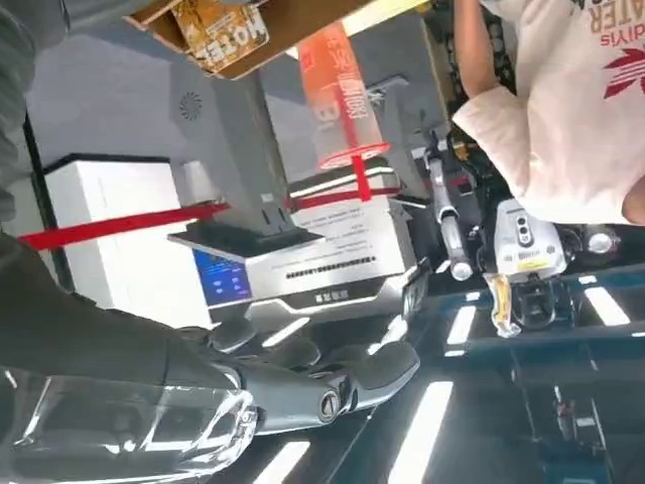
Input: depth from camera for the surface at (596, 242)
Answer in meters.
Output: 2.071 metres
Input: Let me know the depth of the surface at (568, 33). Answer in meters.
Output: 0.817 metres
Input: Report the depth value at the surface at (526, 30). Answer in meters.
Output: 0.846 metres
